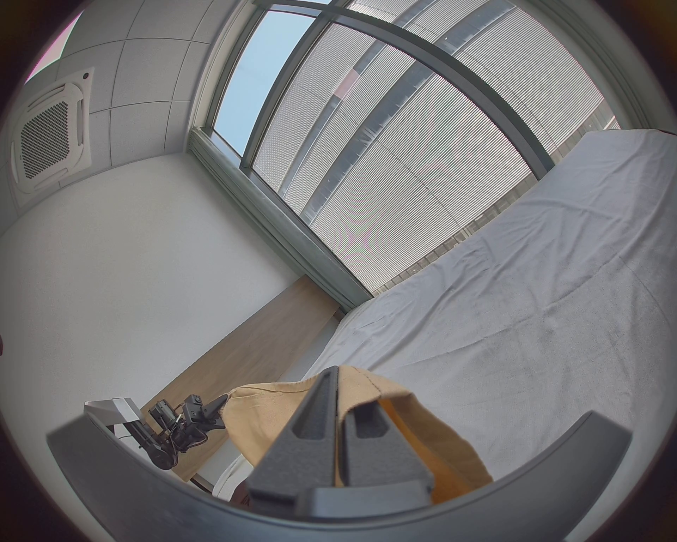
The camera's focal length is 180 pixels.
Of point (439,357) and point (355,206), nearest the camera position is point (439,357).
Looking at point (225,334) and point (202,179), the camera sits closer to point (225,334).
The estimated distance from point (225,334) to point (393,114) is 162 cm.
The distance between the camera and point (393,114) comes out to 82 cm.
Relative to the camera, point (230,300) sits at a depth of 109 cm.
Looking through the camera, point (293,356) is about 106 cm away.
